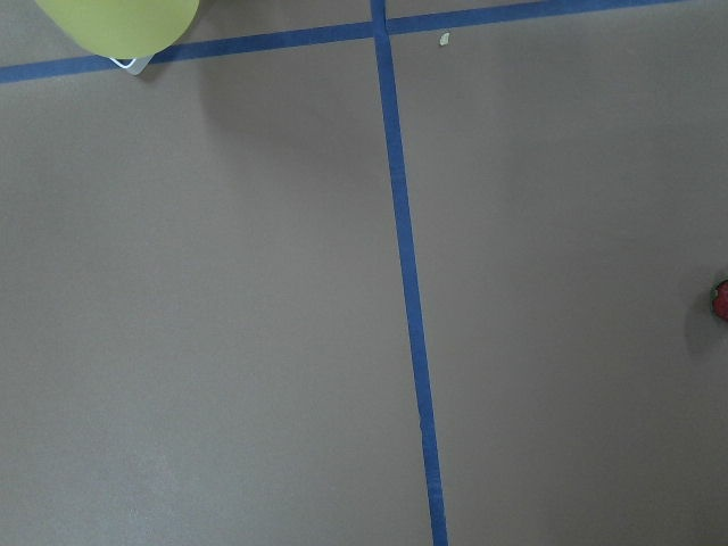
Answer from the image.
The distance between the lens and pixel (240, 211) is 342 millimetres.
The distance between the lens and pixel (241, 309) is 347 millimetres.
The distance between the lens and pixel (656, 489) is 361 millimetres.
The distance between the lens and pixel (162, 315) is 347 millimetres.
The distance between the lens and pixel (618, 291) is 349 millimetres.
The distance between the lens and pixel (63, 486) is 355 millimetres.
